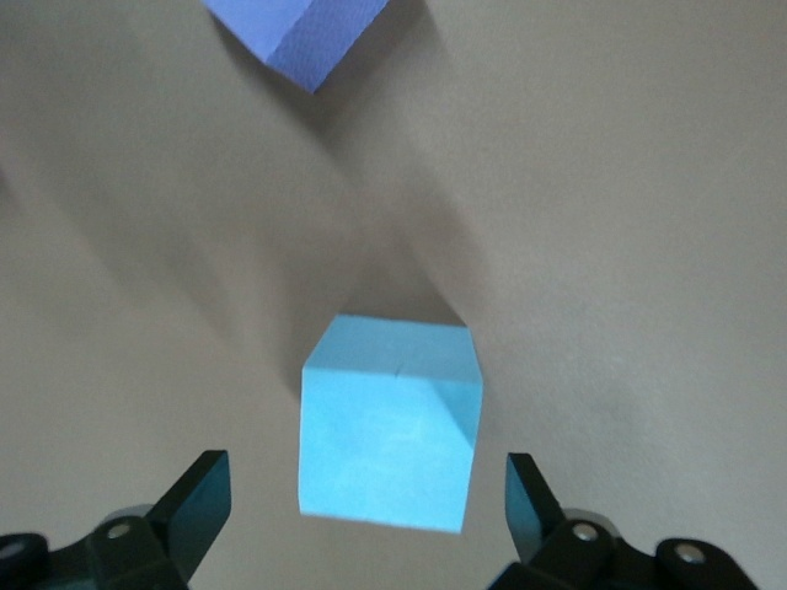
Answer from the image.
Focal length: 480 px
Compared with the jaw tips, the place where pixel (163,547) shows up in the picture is lower.
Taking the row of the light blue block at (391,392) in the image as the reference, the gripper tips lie below it.
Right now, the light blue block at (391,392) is 3 centimetres from the gripper tips.
